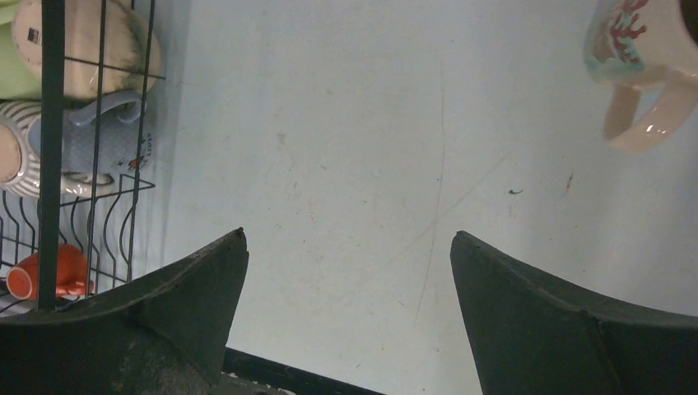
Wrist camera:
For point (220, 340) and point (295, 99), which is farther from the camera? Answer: My answer is point (295, 99).
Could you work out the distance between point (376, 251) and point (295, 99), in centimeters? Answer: It's about 17.9 cm.
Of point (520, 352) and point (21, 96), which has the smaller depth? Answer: Point (520, 352) sits closer.
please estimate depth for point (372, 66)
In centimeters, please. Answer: The depth is 34.3 cm.
